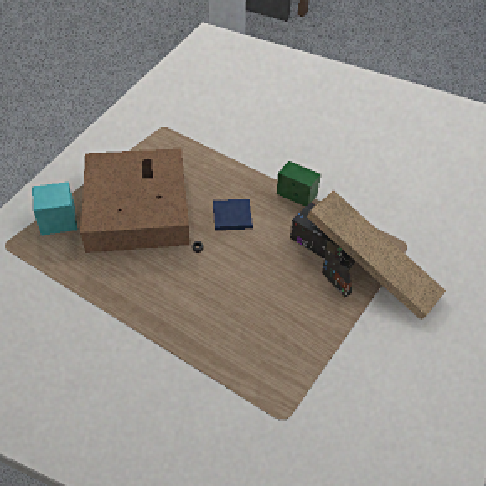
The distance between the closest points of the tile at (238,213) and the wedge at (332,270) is 13.9 centimeters.
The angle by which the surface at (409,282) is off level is 18°.
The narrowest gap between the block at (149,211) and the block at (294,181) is 15.3 centimeters.
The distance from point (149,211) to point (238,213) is 14.5 centimeters.
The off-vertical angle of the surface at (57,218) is 0°.
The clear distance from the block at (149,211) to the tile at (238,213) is 4.1 centimeters.
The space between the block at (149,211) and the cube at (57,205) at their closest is 1.3 centimeters.
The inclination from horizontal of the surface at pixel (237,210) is 0°.
